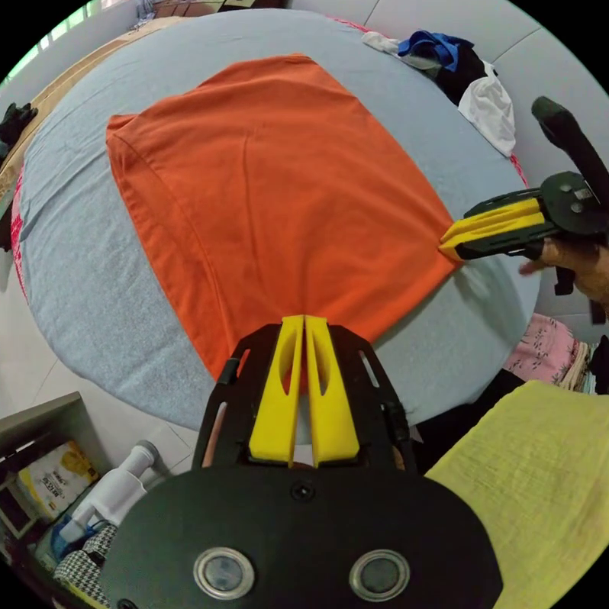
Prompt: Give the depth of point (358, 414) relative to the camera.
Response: 6.8cm

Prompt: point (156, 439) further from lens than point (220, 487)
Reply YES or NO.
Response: YES

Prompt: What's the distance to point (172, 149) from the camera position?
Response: 19.3cm

